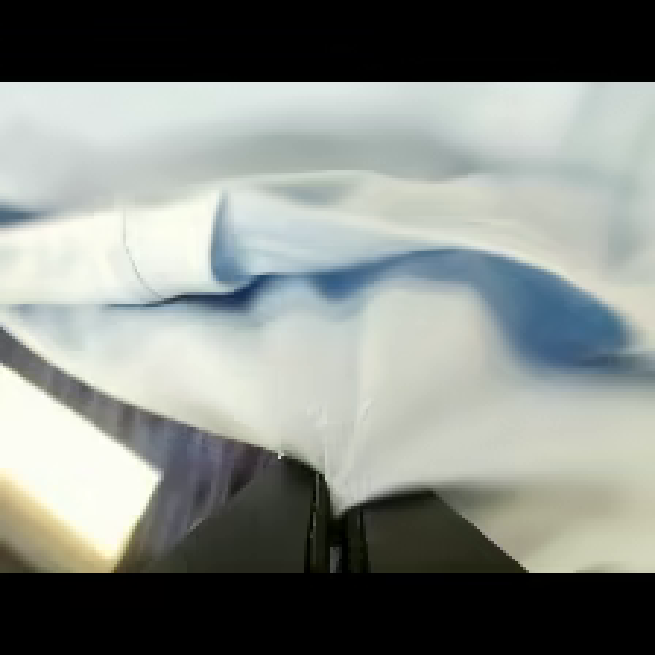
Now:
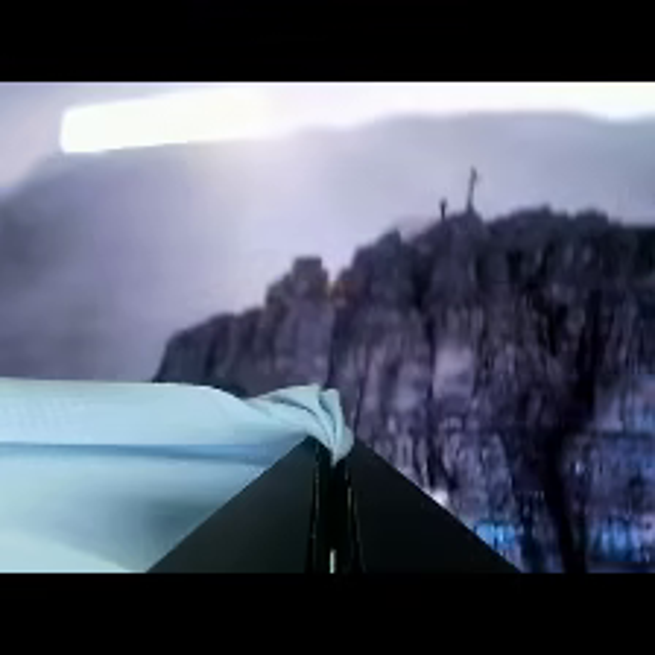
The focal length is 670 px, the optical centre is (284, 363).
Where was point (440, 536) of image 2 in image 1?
on the gripper
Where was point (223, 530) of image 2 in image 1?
on the gripper
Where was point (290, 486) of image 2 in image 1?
on the gripper
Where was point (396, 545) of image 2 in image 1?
on the gripper
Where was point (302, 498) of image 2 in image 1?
on the gripper
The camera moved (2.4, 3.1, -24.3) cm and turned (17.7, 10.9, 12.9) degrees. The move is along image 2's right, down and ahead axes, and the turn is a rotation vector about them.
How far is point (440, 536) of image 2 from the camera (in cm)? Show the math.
Same point in image 1: it moves with the camera, so can't triangulate
Estimated depth ≈ 11.3 cm
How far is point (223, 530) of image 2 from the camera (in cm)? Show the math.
Same point in image 1: it moves with the camera, so can't triangulate
Estimated depth ≈ 11.4 cm
